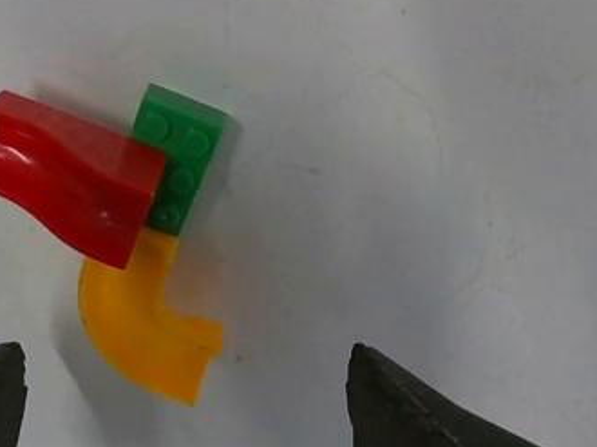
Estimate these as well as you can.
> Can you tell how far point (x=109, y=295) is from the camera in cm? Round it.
14 cm.
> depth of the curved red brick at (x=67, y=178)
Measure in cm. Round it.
12 cm.
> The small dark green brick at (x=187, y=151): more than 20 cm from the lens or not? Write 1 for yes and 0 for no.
0
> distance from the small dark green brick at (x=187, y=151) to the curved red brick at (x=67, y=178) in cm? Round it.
2 cm.
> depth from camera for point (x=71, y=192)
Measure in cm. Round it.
12 cm.
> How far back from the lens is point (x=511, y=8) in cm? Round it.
13 cm.
